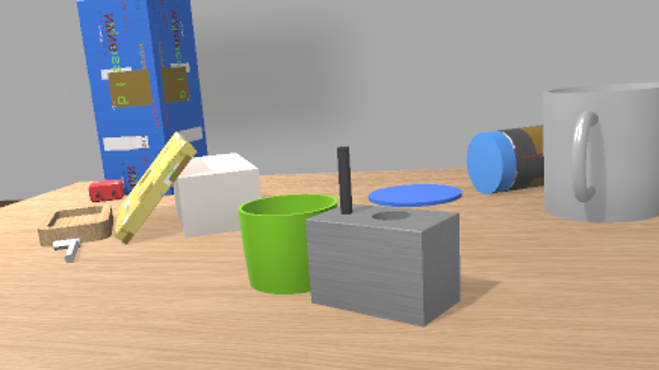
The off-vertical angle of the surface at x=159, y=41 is 1°.
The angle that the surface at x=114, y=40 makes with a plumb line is 0°.
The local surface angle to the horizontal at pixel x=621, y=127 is 88°.
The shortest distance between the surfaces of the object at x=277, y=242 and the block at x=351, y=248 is 0.006 m.
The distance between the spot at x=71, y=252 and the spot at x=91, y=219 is 0.123 m.
